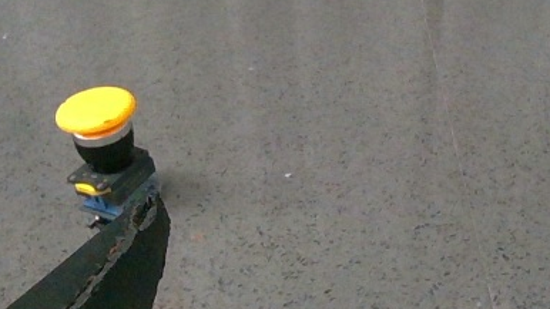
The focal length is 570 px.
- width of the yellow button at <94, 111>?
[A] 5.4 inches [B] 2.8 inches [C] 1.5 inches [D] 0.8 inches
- C
